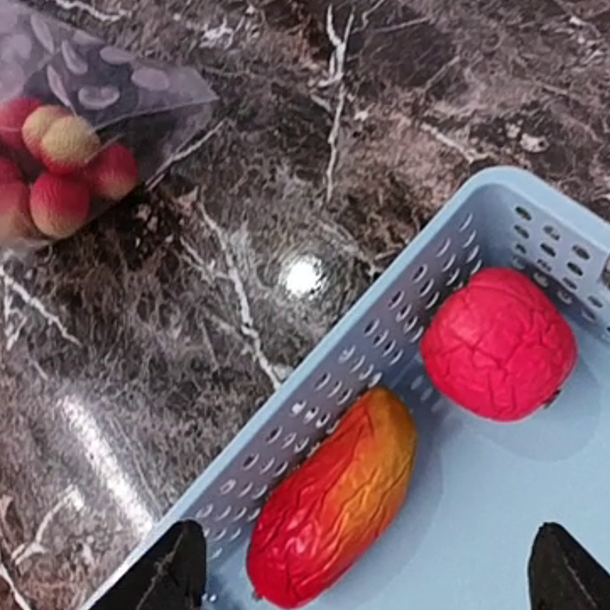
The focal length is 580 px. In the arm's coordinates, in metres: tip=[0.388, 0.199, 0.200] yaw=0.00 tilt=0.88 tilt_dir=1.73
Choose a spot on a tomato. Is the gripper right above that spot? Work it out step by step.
Tomato: pixel (499, 343)
Going straight down, the gripper lands at: (442, 523)
Error right in the image ≈ 0.029 m
Error up in the image ≈ 0.072 m
Image right, in the arm's axes = (cos(yaw), sin(yaw)) = (cos(0.00), sin(0.00)) = (1.000, 0.000)
Image up, in the arm's axes = (-sin(yaw), cos(yaw)) = (0.000, 1.000)
Move = error right * image right + error up * image up = 0.029 * (1.000, 0.000) + 0.072 * (0.000, 1.000) = (0.029, 0.072) m
Target = tip + move = (0.388, 0.199) + (0.029, 0.072) = (0.417, 0.271) m
Distance to move = sqrt(0.029^2 + 0.072^2) = 0.078 m
Lined up (within 0.02 m)? 0.078 >= 0.02, so no
